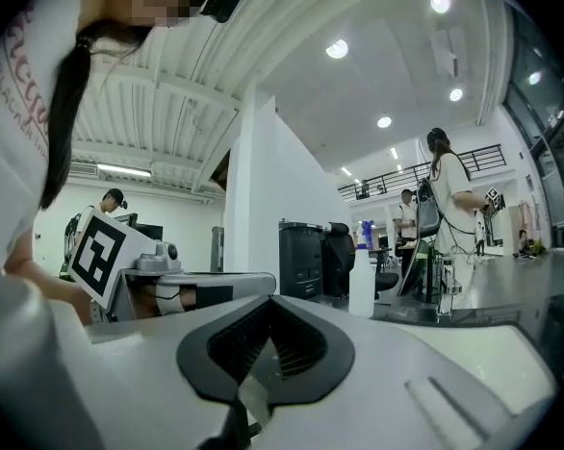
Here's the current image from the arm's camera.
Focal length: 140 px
What's the camera depth reading for the spot at column 384, row 182? [m] Answer in a sentence.
The distance from the camera to the spot at column 384, row 182 is 5.09m.
How far does the spot at column 293, row 226 lie from the point of view of this shot? [m] Answer in a sentence.
The camera's distance to the spot at column 293, row 226 comes out to 1.22m.
Looking at this photo, what's the depth of the spot at column 176, row 226? [m] Answer in a sentence.
In this image, the depth of the spot at column 176, row 226 is roughly 3.38m.
closer one? the spot at column 303, row 109 / the spot at column 149, row 172
Answer in a sentence.
Looking at the spot at column 303, row 109 and the spot at column 149, row 172, what sits nearer the lens is the spot at column 149, row 172.
How far is the spot at column 359, row 271 from where the picture was taken? [m] Answer in a sentence.
Measured from the camera, the spot at column 359, row 271 is 0.39m away.
How far from the camera would you say the spot at column 280, row 110 is? [m] Answer in a sentence.
Looking through the camera, the spot at column 280, row 110 is about 4.08m away.
